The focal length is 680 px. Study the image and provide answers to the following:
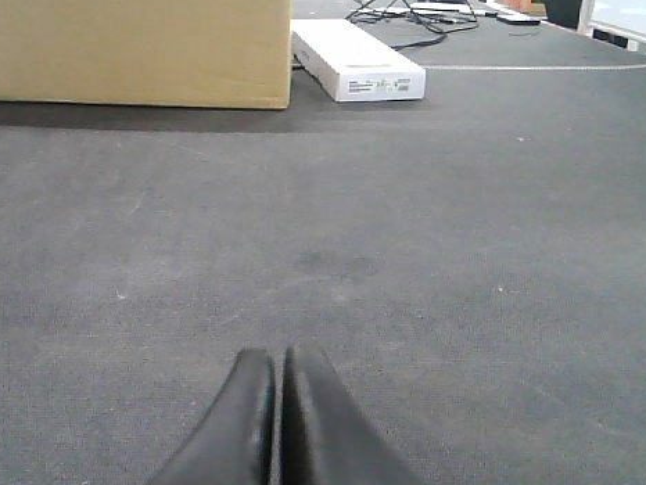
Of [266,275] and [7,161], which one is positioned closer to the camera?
[266,275]

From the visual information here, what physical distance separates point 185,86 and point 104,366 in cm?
63.4

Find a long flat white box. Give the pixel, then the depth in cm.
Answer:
(356, 57), 113.5 cm

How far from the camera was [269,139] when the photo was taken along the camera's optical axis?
2.819ft

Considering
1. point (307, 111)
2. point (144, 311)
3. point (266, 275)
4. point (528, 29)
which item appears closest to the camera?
point (144, 311)

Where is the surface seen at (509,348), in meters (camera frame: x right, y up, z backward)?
(0.118, -0.068, -0.450)

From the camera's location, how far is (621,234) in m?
0.62

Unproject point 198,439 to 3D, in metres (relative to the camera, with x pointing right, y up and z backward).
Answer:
(-0.016, -0.025, -0.086)

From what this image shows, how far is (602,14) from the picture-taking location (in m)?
1.72

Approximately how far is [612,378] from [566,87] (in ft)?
2.82

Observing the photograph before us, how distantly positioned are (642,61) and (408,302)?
112.8 centimetres

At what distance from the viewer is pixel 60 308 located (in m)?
0.47

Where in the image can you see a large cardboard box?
[125,15]

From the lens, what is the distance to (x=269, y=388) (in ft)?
0.34

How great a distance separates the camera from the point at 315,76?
118.3cm

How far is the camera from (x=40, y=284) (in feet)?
1.64

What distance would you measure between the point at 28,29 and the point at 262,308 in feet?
2.19

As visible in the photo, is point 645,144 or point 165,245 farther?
point 645,144

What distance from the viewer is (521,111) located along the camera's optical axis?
1019 mm
